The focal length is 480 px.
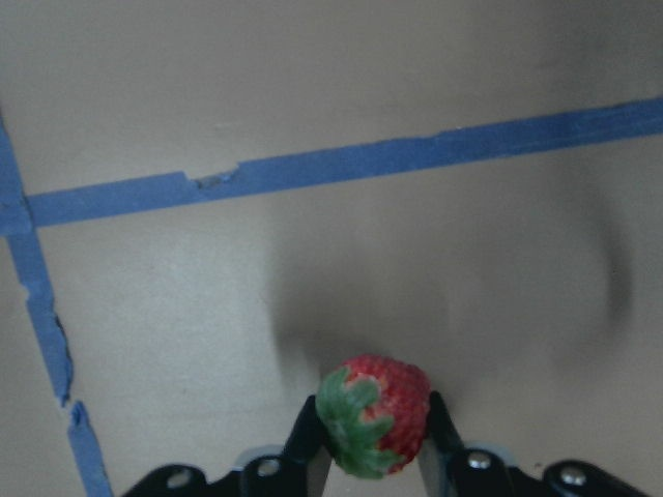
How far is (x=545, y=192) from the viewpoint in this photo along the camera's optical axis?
14.2 centimetres

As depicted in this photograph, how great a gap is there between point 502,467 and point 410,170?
0.267 feet

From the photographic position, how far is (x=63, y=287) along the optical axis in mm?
151

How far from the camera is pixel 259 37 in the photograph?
0.133 meters

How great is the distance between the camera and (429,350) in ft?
0.505

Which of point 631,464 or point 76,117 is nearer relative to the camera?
point 76,117

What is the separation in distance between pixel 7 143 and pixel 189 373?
8.8 centimetres

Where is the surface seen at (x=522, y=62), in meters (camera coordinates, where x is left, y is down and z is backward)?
(-0.053, -0.052, -0.134)

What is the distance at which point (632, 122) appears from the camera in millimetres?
137

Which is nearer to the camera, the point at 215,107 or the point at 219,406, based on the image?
the point at 215,107

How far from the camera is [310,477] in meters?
0.113

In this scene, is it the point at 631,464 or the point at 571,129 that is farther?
the point at 631,464

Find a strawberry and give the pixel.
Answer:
[376,406]

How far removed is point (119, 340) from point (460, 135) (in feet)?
0.406

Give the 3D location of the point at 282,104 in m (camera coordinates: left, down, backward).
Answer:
(0.014, -0.042, -0.137)

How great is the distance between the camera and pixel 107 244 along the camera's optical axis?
14.8cm

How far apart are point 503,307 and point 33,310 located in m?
0.149

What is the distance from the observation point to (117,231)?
147 mm
